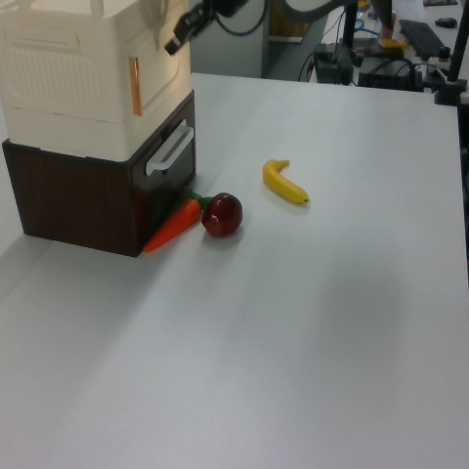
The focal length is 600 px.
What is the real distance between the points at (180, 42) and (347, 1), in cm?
33.1
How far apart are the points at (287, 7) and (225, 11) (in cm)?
16.0
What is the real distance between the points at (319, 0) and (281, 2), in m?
0.06
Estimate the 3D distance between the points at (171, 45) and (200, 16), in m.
0.10
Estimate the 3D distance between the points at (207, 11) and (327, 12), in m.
0.23
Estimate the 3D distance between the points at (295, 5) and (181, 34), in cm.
25.0
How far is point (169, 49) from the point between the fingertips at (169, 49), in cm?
1.5
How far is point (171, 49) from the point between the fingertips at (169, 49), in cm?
1.8
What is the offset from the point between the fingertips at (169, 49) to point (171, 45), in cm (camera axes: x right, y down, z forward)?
0.4, -0.1, -1.8
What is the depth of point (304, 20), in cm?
87.2
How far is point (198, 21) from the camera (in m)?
1.01
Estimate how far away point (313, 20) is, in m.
0.87
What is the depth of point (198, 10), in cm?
99.7
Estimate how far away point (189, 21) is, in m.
0.99
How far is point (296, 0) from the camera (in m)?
0.84
